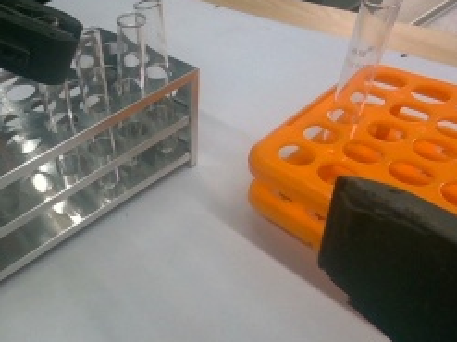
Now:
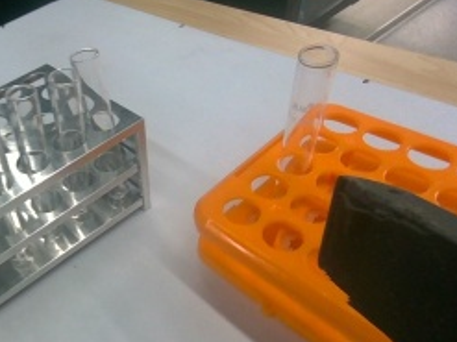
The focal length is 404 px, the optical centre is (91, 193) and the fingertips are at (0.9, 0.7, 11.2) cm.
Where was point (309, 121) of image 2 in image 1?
[360, 78]
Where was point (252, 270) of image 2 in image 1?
[305, 209]
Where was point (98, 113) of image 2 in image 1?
[153, 66]
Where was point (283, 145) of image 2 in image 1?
[335, 99]
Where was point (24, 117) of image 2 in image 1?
[86, 68]
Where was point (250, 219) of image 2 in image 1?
[305, 161]
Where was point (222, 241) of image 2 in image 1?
[278, 181]
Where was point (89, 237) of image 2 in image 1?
[138, 187]
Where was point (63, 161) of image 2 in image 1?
[120, 106]
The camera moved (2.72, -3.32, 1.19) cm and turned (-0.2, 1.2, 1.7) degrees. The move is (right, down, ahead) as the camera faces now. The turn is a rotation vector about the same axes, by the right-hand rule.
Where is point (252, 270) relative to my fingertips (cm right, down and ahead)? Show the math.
Match in image 1: (305, 209)
Lens distortion: small
Without the rotation = (305, 209) rotated by (0.2, -1.2, -1.7) degrees = (295, 201)
Disparity in y = 201 - 270 = -69 px
Pixels from centre = 201 - 193 = 8 px
Depth = (focal length · move down - pixels from centre · move ahead) / disparity = (404 · (-3.32) - 8 · 1.19) / (-69) = (-1341.28 - 9.52) / (-69) = -1350.8 / (-69) = 19.6 cm
Right of the camera = (x - centre x) · depth / focal length = (252 - 91) · 19.6 / 404 = 7.8 cm
Down from the camera = (y - centre y) · depth / focal length = (270 - 193) · 19.6 / 404 = 3.7 cm
From the fingertips = (right, down, depth) - fingertips = (7.8, 3.7, 19.6) - (0.9, 0.7, 11.2) = (6.9, 3.0, 8.4) cm
Would closing now pinch that exact spot? no
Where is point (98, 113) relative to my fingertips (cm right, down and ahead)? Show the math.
Match in image 1: (153, 66)
Lens distortion: small
Without the rotation = (153, 66) rotated by (0.2, -1.2, -1.7) degrees = (141, 63)
Disparity in y = 63 - 113 = -50 px
Pixels from centre = 63 - 193 = -130 px
Depth = (focal length · move down - pixels from centre · move ahead) / disparity = (404 · (-3.32) - (-130) · 1.19) / (-50) = (-1341.28 - (-154.7)) / (-50) = -1186.58 / (-50) = 23.7 cm
Right of the camera = (x - centre x) · depth / focal length = (98 - 91) · 23.7 / 404 = 0.4 cm
Down from the camera = (y - centre y) · depth / focal length = (113 - 193) · 23.7 / 404 = -4.7 cm
From the fingertips = (right, down, depth) - fingertips = (0.4, -4.7, 23.7) - (0.9, 0.7, 11.2) = (-0.5, -5.4, 12.5) cm
Would closing now pinch that exact spot? no
